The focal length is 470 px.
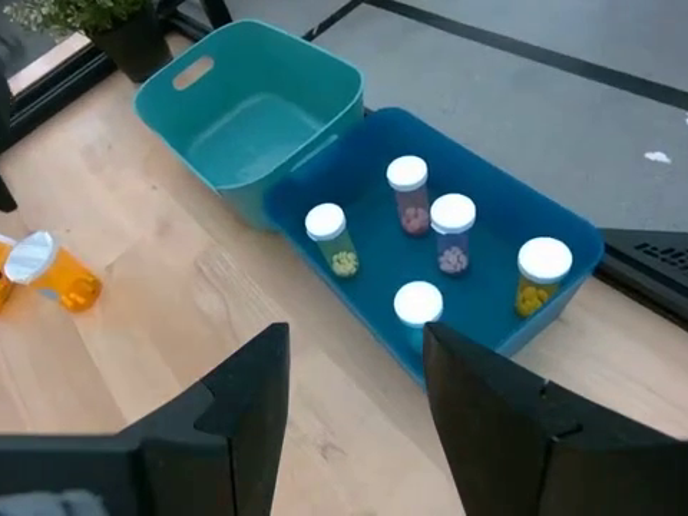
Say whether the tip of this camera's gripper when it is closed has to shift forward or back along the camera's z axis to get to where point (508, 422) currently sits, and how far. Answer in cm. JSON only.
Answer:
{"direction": "back", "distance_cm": 4.0}

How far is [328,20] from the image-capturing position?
2.126 meters

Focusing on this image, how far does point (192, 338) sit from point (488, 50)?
1.739 metres

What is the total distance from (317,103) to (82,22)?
0.265 meters

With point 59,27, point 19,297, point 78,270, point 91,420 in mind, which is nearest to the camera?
point 91,420

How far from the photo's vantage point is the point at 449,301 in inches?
12.70

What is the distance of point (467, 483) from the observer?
0.084 meters

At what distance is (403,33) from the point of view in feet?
6.319

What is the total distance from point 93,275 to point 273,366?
383 mm

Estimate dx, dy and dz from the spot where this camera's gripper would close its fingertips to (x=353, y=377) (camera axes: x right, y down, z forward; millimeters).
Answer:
(3, 61, 200)

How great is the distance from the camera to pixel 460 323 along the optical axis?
0.311m

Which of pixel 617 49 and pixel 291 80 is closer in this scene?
pixel 291 80

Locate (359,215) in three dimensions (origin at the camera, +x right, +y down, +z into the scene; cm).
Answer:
(1.1, -3.4, 37.9)

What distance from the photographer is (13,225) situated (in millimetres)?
483

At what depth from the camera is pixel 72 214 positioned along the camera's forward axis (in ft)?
1.538

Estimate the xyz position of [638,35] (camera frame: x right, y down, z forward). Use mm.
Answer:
(974, -741, 1606)

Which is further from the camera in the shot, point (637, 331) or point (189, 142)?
point (189, 142)

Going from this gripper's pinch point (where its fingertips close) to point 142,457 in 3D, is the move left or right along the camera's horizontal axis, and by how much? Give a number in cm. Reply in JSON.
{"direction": "left", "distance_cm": 1.8}

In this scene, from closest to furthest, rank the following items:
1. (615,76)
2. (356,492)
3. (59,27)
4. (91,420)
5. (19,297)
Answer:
(356,492) → (91,420) → (19,297) → (59,27) → (615,76)

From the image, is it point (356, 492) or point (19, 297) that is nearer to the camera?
point (356, 492)

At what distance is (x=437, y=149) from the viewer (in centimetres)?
32.7

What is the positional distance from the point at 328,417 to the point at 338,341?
0.053 m

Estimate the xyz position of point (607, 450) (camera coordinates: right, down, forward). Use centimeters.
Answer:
(2.8, 2.1, 5.1)

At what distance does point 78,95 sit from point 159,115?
0.260m

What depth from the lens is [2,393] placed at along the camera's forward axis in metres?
0.364

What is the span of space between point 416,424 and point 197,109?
36.6 centimetres

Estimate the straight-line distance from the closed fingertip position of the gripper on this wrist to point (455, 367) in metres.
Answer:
0.029
